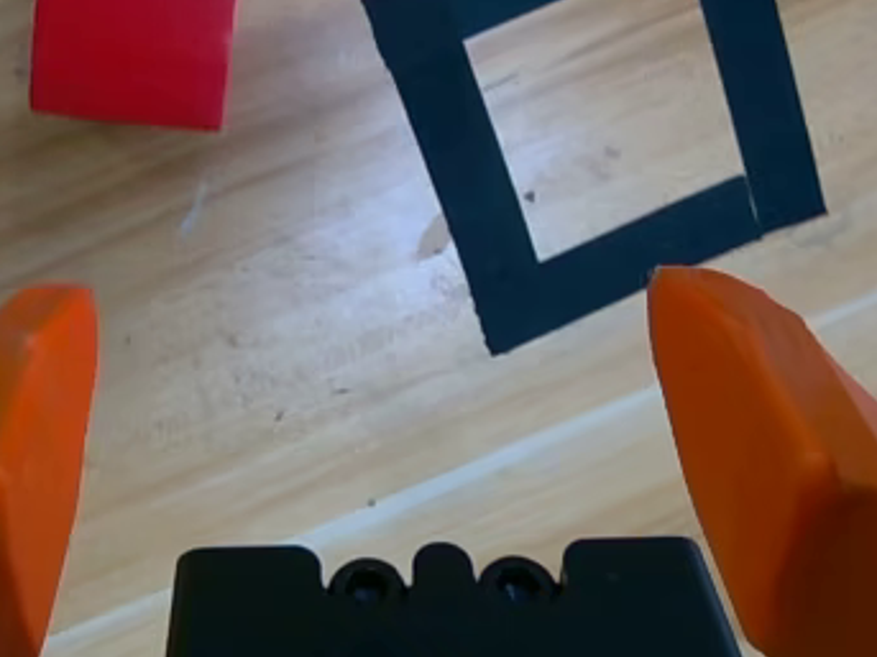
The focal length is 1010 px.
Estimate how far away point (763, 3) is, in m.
0.261
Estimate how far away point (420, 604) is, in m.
0.074
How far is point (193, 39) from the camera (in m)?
0.207
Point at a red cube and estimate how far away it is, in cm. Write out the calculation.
Position in the image: (139, 19)
Endpoints: (35, 13), (231, 32)
Size in pixels = sqrt((231 - 35)**2 + (32 - 13)**2) = 197 px
Real size ~ 4.0 cm
Distance from the camera = focal length * real size / size in pixels = 1010 * 4.0 / 197 = 20.5 cm
